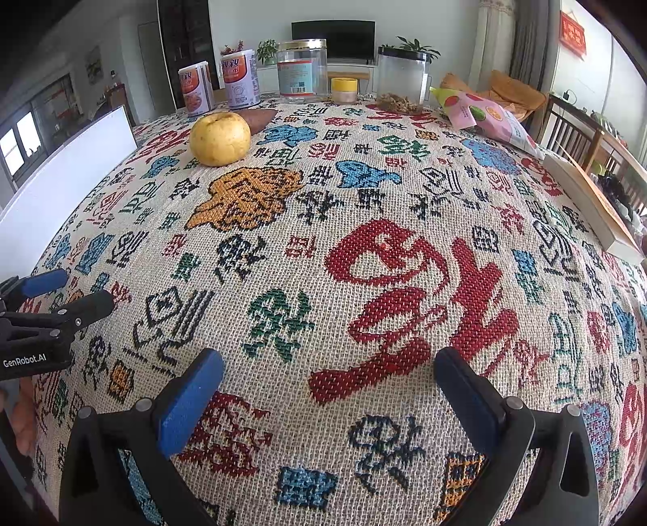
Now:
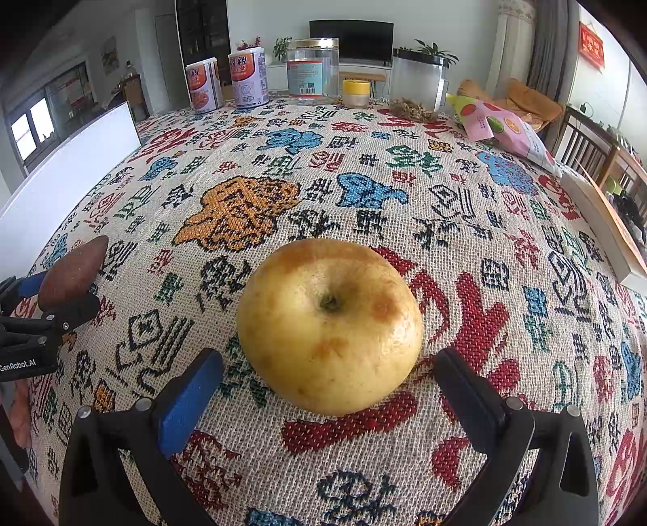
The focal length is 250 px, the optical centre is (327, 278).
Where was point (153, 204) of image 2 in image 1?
[160, 197]
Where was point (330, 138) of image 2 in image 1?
[324, 132]
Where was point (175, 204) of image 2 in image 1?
[183, 195]
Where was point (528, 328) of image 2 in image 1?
[520, 284]
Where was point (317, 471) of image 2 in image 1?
[346, 418]
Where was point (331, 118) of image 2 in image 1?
[323, 114]
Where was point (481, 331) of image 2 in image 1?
[478, 285]
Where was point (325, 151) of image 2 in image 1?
[321, 142]
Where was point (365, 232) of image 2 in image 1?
[366, 206]
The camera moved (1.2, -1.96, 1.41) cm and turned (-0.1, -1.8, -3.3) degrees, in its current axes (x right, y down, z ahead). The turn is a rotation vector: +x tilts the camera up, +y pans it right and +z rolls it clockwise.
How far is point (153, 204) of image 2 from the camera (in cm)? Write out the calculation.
Match in image 1: (160, 197)
Lens distortion: too large to triangulate
Depth ~ 19.1 cm
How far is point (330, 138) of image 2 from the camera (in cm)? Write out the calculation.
Match in image 1: (324, 132)
Lens distortion: too large to triangulate
Depth ~ 25.3 cm
